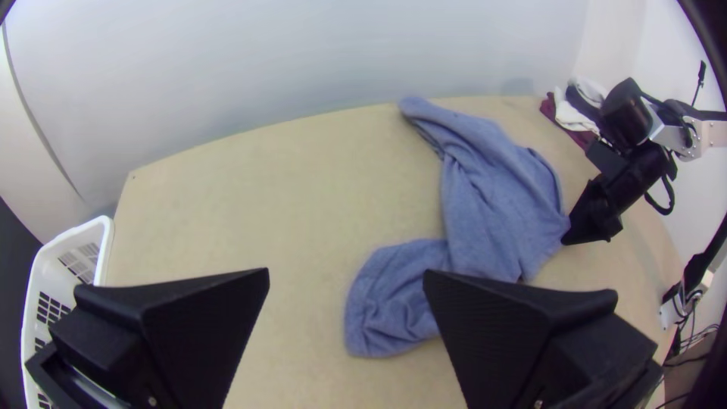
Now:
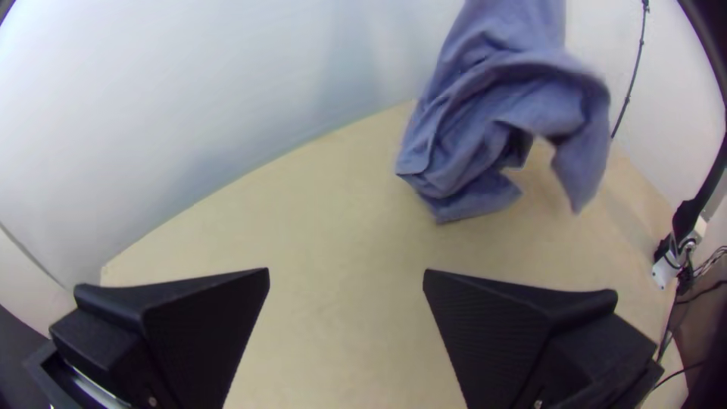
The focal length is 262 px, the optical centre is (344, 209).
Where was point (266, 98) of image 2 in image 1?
[349, 54]
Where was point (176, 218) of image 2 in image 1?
[231, 138]
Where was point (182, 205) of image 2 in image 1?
[233, 133]
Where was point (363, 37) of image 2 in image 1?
[450, 27]
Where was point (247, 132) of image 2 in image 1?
[321, 79]
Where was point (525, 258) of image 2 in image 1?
[565, 255]
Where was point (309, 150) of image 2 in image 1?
[383, 110]
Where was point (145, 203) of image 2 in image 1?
[195, 121]
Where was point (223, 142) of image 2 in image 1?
[295, 82]
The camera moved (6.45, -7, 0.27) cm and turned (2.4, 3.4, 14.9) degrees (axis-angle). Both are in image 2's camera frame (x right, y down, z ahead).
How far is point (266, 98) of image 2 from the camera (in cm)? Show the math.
Match in image 1: (349, 54)
Lens distortion: too large to triangulate
Depth ≈ 52.3 cm
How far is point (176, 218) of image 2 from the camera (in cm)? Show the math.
Match in image 1: (231, 138)
Lens distortion: too large to triangulate
Depth ≈ 43.8 cm
